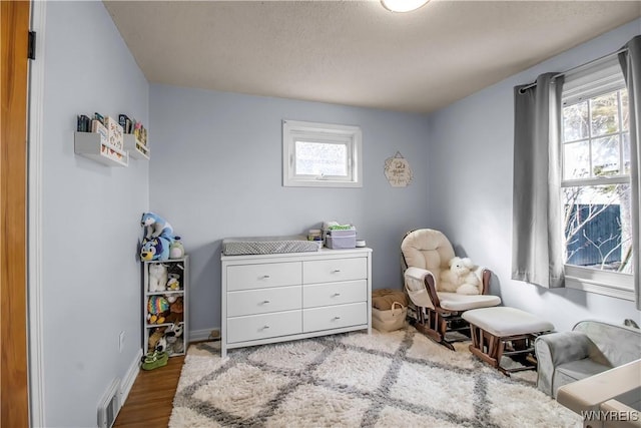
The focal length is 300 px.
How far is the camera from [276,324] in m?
2.59

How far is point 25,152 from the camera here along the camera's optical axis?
100cm

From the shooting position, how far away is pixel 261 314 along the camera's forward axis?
2.54 meters

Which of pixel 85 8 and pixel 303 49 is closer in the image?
pixel 85 8

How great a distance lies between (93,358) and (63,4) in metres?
1.63

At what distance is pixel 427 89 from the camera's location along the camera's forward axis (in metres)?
2.90

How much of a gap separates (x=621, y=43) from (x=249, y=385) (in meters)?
3.32

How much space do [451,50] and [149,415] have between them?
3.13m

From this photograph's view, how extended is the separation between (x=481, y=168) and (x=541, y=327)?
1.51 meters

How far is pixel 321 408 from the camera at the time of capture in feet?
5.88

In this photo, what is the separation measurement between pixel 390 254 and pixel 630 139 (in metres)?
2.21

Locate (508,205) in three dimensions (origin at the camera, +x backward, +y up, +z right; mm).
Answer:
(-2688, 73, 1707)

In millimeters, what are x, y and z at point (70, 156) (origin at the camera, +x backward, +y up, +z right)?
(-1279, 247, -1081)

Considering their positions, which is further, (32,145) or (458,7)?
(458,7)

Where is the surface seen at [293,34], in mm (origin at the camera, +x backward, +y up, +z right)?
(-1964, 1191, -176)

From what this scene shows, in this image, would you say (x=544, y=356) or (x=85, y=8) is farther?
(x=544, y=356)

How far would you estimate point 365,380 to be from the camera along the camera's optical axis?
2.09 meters

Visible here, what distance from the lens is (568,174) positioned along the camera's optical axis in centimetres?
230

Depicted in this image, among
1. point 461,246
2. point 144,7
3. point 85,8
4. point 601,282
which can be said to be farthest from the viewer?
point 461,246

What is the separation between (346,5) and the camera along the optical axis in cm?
168

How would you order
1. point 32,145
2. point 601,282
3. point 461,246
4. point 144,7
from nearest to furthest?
point 32,145, point 144,7, point 601,282, point 461,246

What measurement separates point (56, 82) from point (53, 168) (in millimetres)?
348

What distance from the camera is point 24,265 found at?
3.29 ft
